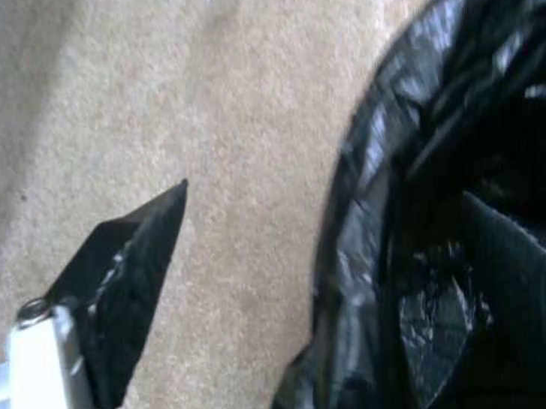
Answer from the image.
How far does the camera sit from point [164, 44] (millimeters)?
=> ~411 mm
How far does the camera sit from point [218, 372] (millimeters)?
=> ~330 mm
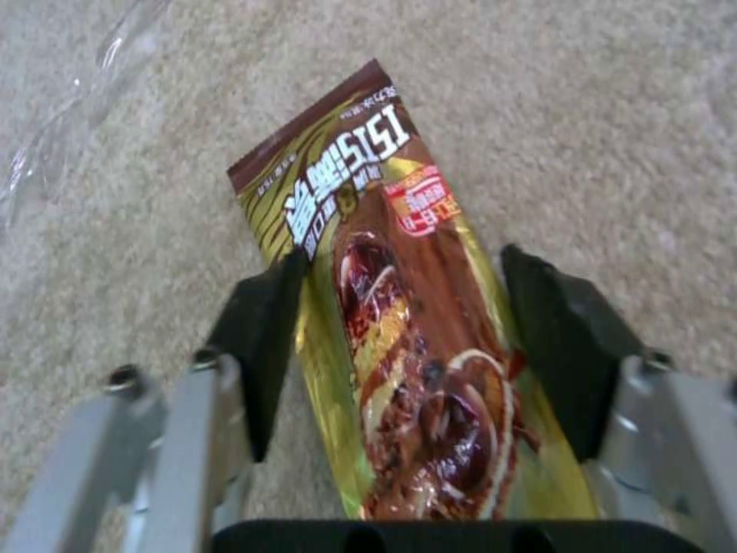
How far does the camera sit from point [149, 352] (millimeters)?
=> ~141 mm
How far does the camera sit from point [7, 510] (millimeters)?
=> ~133 mm
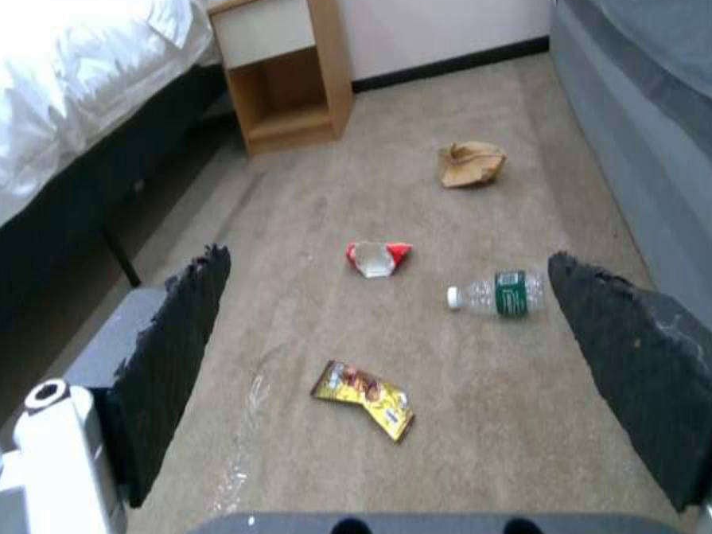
How far does the camera sit from point [678, 164] (millimeters)?
=> ~543 mm
How far does the camera sit from point [476, 332] (millimeters)?
=> ~747 mm
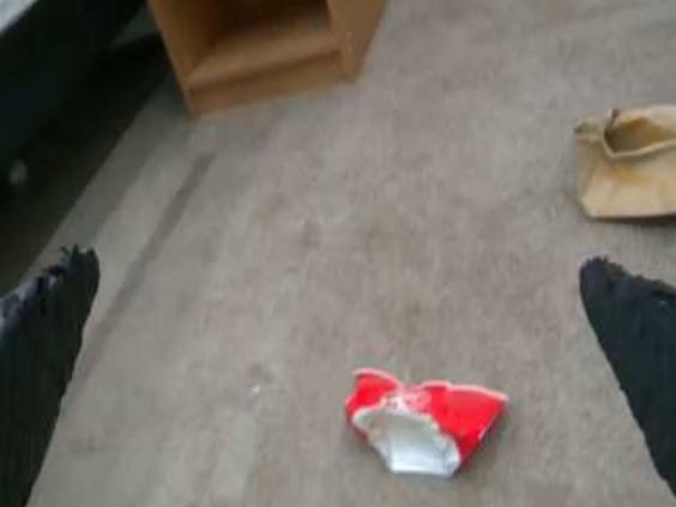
How far does the camera sit from point [288, 24] (millimeters)?
=> ~1287 mm
How far does the camera sit from point [614, 103] (millimeters)?
=> ~854 mm
